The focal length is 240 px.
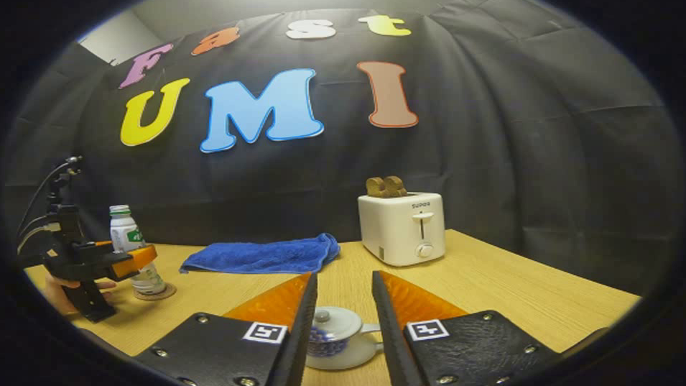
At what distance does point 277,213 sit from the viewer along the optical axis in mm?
603

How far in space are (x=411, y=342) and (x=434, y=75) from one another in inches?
32.45

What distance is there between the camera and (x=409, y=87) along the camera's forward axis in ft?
2.085

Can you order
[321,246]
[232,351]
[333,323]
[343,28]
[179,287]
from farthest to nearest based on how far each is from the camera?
[343,28]
[321,246]
[179,287]
[333,323]
[232,351]

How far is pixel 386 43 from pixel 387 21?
0.235 metres

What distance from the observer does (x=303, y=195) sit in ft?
1.977

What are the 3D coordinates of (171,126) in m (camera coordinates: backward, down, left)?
(-0.570, -0.251, 0.560)

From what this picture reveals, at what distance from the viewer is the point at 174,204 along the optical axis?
0.574 m

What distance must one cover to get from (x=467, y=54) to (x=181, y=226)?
117.4cm

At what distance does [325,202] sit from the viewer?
61.0 cm

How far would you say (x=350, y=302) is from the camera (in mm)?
289

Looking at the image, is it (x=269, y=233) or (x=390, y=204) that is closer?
(x=390, y=204)

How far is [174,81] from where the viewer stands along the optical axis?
0.596m

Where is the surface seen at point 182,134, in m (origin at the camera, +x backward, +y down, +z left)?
(-0.578, -0.215, 0.509)

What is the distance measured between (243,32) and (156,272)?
40.82 inches

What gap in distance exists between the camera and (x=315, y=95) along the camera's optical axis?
601mm

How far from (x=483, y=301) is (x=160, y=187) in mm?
848

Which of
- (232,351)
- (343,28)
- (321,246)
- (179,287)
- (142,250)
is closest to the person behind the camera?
(232,351)

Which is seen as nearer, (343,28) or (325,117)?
(325,117)

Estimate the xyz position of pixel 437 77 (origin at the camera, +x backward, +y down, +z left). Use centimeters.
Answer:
(-64.0, -43.7, -32.5)

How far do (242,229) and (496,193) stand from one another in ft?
2.412

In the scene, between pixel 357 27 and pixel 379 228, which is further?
pixel 357 27

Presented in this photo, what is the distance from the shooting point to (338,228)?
0.624 metres
